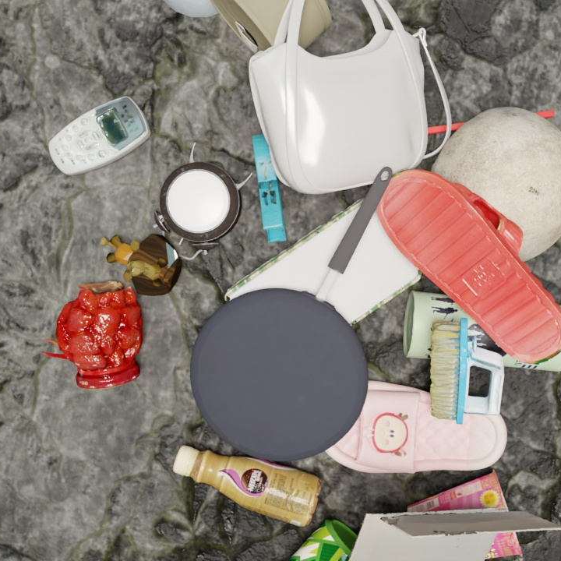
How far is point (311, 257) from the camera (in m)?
0.79
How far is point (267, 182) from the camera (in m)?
0.78
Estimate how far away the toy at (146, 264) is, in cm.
80.5
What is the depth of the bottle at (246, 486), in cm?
81.5
